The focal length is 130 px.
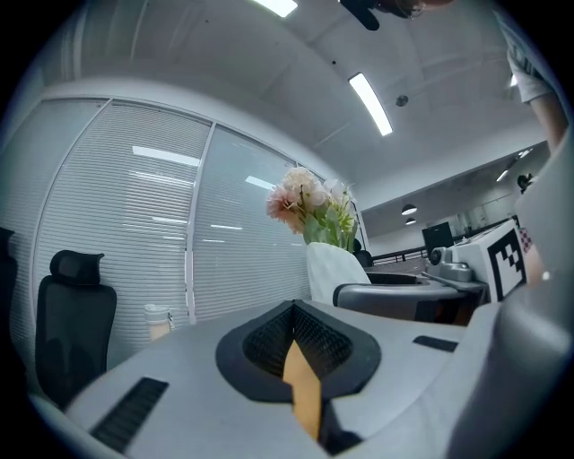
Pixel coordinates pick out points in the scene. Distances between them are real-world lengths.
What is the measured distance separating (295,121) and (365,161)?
2.060 m

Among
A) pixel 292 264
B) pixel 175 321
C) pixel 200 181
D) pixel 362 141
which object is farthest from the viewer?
pixel 362 141

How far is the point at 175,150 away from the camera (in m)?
0.725

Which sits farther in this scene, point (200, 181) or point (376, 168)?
point (376, 168)

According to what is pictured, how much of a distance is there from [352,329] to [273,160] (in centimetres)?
162.0

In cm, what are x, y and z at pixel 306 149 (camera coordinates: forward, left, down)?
(206.4, -29.4, -139.4)

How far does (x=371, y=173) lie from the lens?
2.880m

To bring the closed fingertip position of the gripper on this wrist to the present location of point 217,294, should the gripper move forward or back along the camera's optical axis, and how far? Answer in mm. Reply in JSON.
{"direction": "forward", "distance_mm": 608}

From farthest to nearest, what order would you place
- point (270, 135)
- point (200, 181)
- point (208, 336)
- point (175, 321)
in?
point (270, 135) > point (200, 181) > point (175, 321) > point (208, 336)

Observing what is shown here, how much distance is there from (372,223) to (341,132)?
4.128m

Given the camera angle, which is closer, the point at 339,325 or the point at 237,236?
the point at 339,325

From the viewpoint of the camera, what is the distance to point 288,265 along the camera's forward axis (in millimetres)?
1150

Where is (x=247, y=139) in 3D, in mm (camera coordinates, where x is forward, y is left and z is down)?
(1236, 434, -980)

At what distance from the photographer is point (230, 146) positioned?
1068 mm

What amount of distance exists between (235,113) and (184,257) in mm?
1622

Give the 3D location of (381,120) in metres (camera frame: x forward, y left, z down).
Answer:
(1.406, -1.360, -1.632)

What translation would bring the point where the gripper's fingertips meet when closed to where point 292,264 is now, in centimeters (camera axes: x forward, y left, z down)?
(107.7, -2.8, 24.8)

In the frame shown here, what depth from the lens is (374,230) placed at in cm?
542.3

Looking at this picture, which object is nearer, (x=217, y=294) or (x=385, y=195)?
(x=217, y=294)

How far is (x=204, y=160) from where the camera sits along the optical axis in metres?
0.874

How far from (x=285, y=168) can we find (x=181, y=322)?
1679 millimetres

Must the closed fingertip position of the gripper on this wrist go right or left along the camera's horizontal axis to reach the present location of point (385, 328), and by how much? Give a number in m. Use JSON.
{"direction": "right", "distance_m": 0.048}

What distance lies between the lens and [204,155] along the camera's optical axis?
878 millimetres

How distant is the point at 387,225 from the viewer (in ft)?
16.705

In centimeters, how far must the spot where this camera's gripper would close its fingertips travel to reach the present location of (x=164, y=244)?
85.3

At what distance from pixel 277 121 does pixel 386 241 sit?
640.9cm

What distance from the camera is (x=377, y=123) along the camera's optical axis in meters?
1.468
